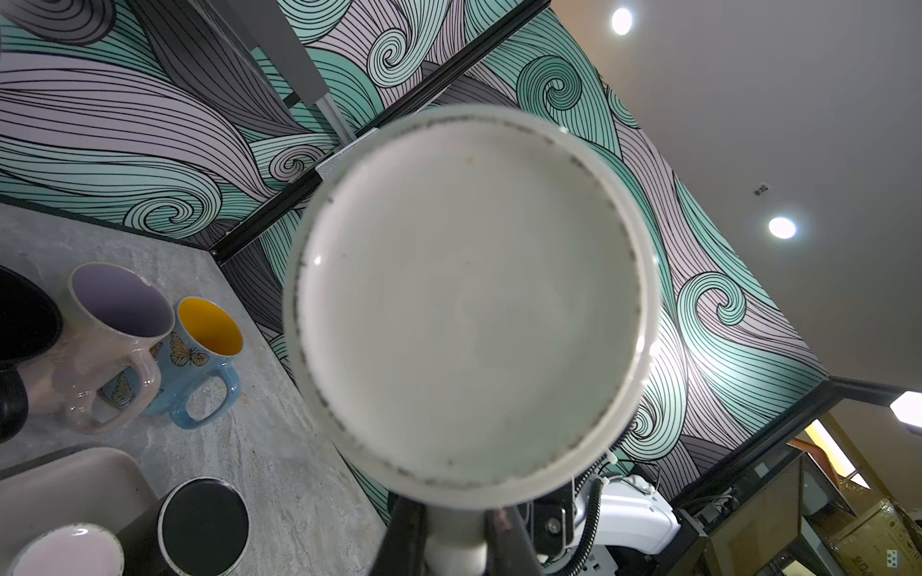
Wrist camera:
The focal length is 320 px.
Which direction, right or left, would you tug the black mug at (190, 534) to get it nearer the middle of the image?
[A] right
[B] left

A

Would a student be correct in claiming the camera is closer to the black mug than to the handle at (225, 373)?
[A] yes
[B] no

A

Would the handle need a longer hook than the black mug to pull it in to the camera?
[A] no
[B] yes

B

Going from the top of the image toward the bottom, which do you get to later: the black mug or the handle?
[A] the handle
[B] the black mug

B

